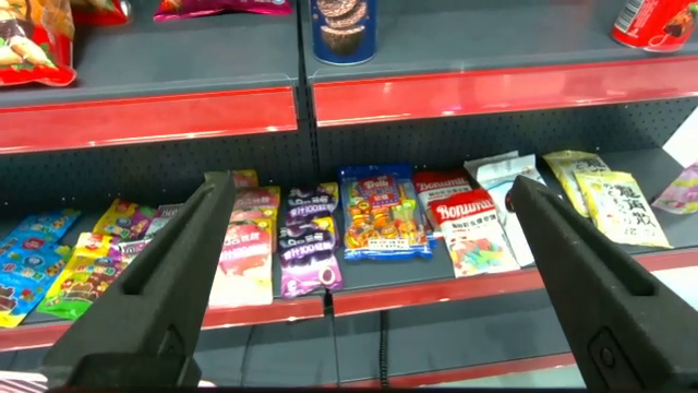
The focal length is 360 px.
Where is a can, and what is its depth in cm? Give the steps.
Position in the image: (343, 18)
Endpoints: (312, 32), (375, 32)
Apparent span = 375 - 312 = 63 px
True span ≈ 6.5 cm
Distance from the camera = focal length * true span / apparent span = 360 * 6.5 / 63 = 37.1 cm
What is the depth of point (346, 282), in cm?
67.3
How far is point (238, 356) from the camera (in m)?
0.994
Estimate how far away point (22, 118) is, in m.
0.367
